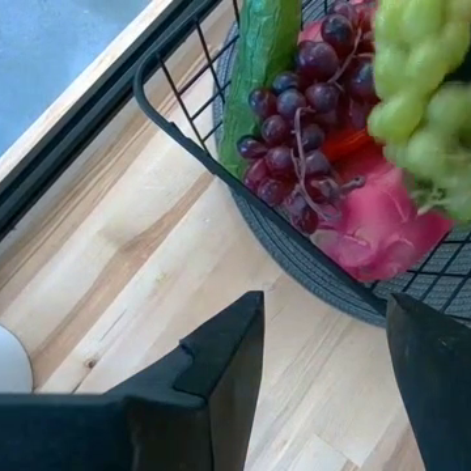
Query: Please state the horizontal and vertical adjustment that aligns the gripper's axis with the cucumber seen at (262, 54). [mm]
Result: 30 millimetres left, then 73 millimetres up.
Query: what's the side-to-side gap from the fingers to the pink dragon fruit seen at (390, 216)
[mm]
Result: 47 millimetres right.
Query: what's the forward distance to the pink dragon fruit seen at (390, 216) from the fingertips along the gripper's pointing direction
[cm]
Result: 14.8 centimetres.
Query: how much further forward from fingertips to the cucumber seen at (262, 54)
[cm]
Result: 17.1 centimetres.
